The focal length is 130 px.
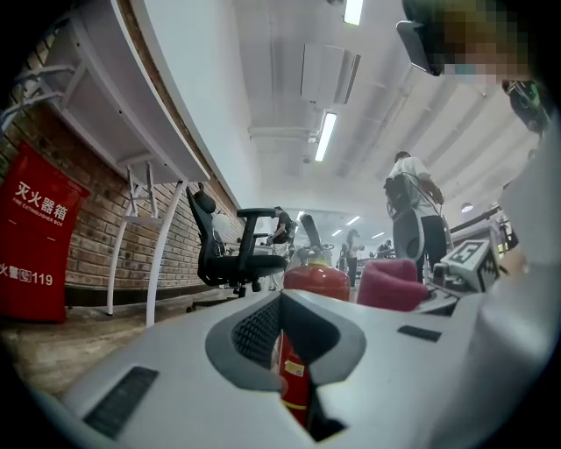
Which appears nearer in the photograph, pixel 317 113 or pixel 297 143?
pixel 317 113

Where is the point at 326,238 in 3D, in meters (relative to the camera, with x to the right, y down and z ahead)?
(1.675, 0.466, 4.604)

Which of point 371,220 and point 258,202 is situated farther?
point 371,220

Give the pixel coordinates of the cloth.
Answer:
[391, 283]

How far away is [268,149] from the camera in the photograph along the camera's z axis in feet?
9.498

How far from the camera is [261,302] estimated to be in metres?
0.086

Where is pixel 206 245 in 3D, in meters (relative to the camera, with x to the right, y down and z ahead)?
(-0.447, 0.122, 0.743)

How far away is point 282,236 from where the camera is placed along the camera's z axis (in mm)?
2365

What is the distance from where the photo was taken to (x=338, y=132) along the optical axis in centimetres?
247.1

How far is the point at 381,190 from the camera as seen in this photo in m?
3.875

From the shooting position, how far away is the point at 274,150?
9.620 feet

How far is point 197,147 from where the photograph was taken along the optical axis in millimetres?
1097

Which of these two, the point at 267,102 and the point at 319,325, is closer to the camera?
the point at 319,325

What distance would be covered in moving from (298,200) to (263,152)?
65.77 inches

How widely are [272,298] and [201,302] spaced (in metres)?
0.970

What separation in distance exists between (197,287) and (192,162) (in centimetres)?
142.5

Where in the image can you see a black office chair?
(232, 255)

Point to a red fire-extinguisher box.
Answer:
(34,236)

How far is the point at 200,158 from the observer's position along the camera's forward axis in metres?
1.176

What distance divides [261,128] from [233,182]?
1249mm
